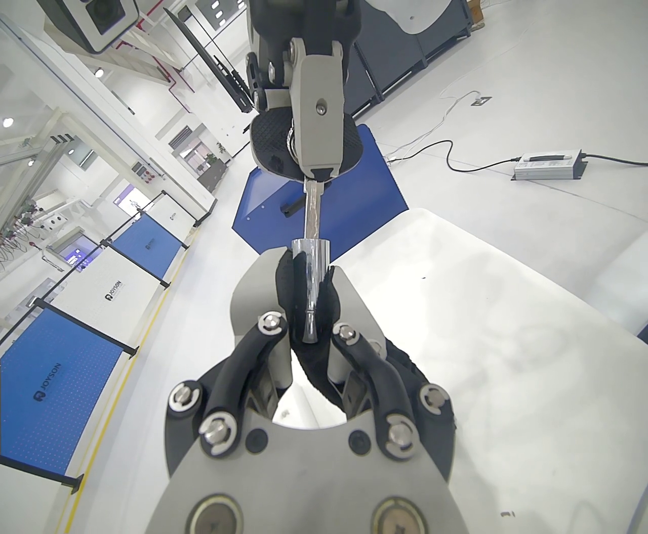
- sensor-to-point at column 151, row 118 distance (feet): 18.8
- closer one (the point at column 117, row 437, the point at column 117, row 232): point at column 117, row 437
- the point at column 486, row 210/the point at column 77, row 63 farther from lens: point at column 77, row 63
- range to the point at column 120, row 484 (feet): 4.9
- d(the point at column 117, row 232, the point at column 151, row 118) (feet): 11.8
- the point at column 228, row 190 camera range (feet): 21.5
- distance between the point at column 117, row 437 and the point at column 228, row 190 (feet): 19.4
